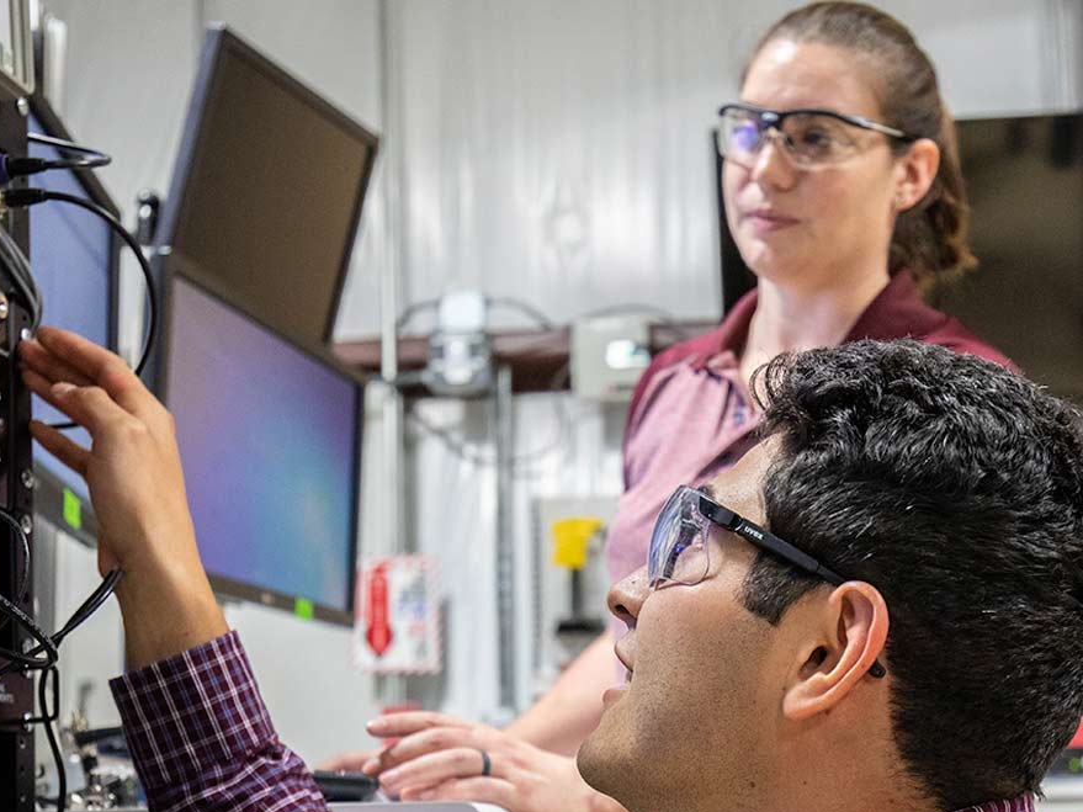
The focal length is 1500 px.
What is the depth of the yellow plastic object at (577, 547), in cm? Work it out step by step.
Edge pixels: (577, 516), (577, 571)
Actual span ≈ 11.9 cm
Span in pixels = 571 - 516 = 55 px
Distance = focal length × actual span / span in pixels = 1500 × 11.9 / 55 = 324.5 cm
